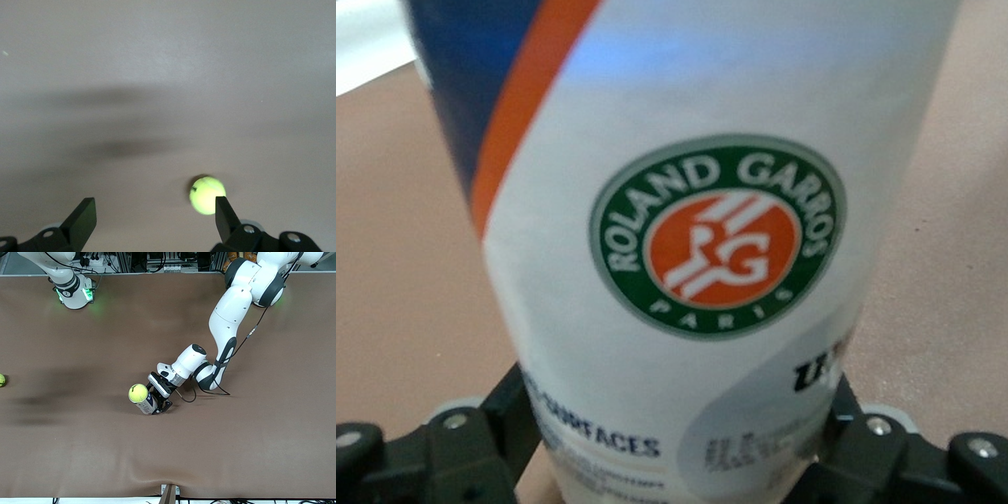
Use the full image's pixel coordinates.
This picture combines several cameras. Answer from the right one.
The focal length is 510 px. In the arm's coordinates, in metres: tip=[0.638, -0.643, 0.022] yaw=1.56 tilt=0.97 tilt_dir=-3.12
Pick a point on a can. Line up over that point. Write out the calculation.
Can: pixel (711, 173)
Spot straight below the gripper: (689, 420)
Gap right in the image ≈ 0.017 m
Gap up in the image ≈ -0.039 m, ignoring height (the point only appears above the landing spot because of the viewpoint)
Image right, in the arm's axes = (cos(yaw), sin(yaw)) = (cos(1.56), sin(1.56)) = (0.011, 1.000)
Image up, in the arm's axes = (-sin(yaw), cos(yaw)) = (-1.000, 0.011)
Move = gap right × image right + gap up × image up = 0.017 × (0.011, 1.000) + (-0.039) × (-1.000, 0.011) = (0.039, 0.017) m
Goal = tip + move = (0.638, -0.643) + (0.039, 0.017) = (0.677, -0.626) m
Distance to move = √(0.039² + 0.017²) = 0.043 m
Lined up before moving (within 0.02 m)? 0.043 ≥ 0.02, so no
